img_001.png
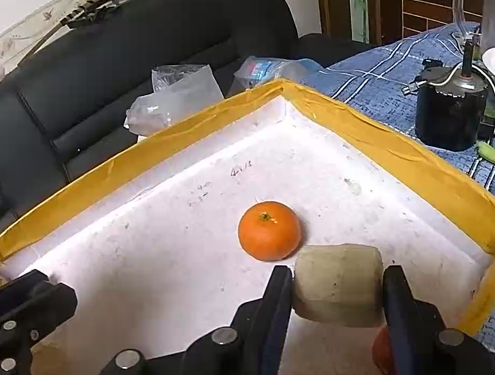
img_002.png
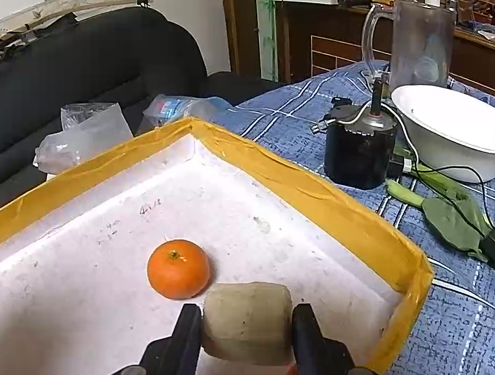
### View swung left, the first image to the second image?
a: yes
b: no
b

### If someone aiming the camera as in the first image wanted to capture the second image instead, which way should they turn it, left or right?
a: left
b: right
b

